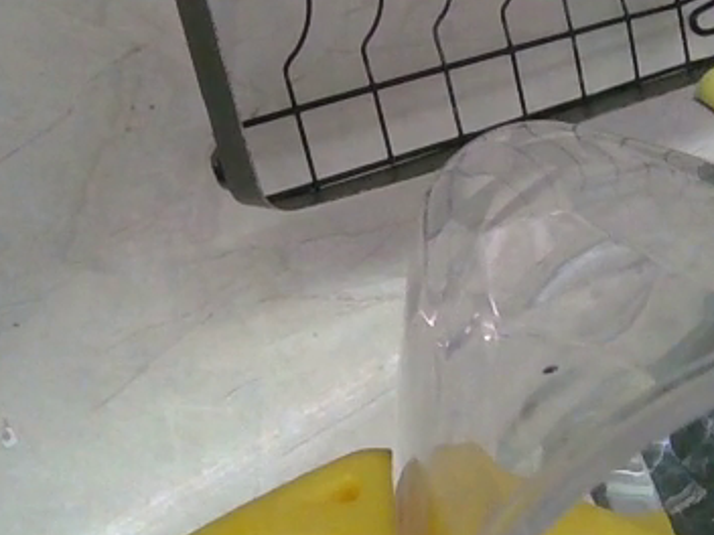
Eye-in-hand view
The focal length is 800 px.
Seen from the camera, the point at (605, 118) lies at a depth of forty-one centimetres.
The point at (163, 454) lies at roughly thirty-five centimetres from the camera.
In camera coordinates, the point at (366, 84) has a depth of thirty-six centimetres.
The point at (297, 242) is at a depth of thirty-six centimetres.
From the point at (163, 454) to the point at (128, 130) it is fourteen centimetres.
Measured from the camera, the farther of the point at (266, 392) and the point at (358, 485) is the point at (266, 392).
